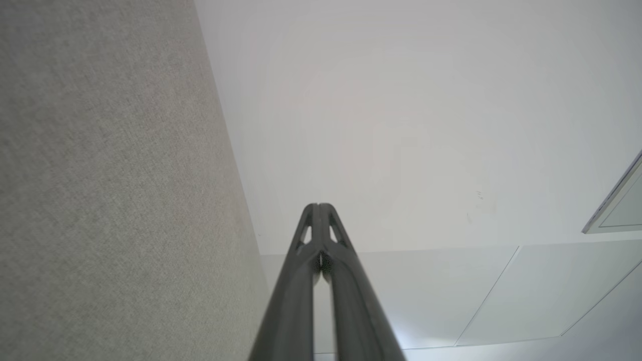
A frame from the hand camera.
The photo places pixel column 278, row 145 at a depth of 62.0 centimeters.
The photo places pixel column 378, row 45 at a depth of 47.6 centimeters.
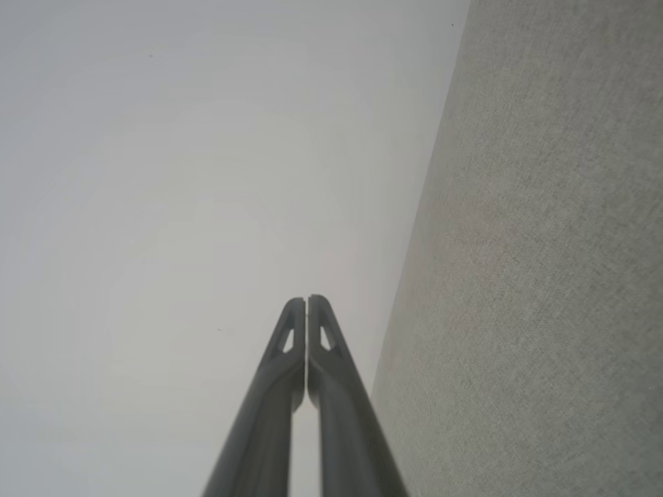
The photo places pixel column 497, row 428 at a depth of 23.2 centimeters.
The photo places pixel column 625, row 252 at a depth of 15.0 centimeters.
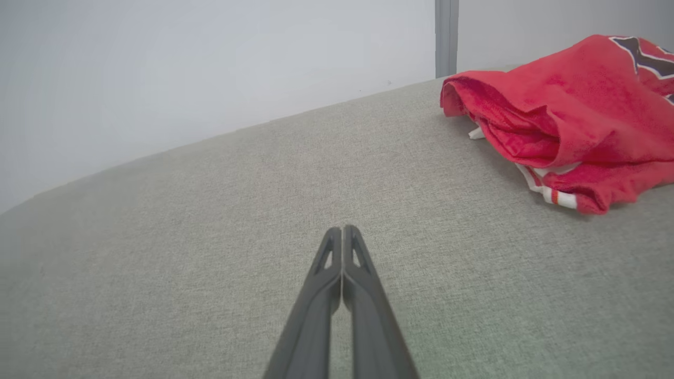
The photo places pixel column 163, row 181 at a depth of 34.7 centimeters.
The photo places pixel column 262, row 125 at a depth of 41.3 centimeters.
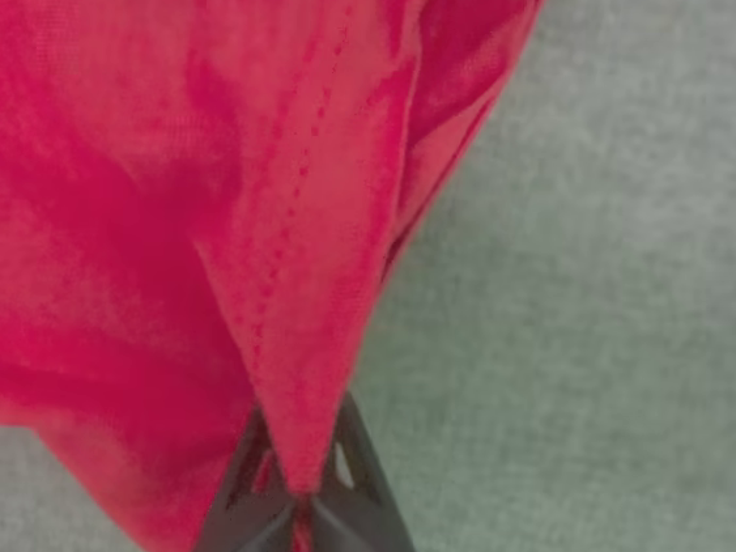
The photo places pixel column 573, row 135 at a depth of 11.7 centimeters.
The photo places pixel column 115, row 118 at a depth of 10.6 centimeters.
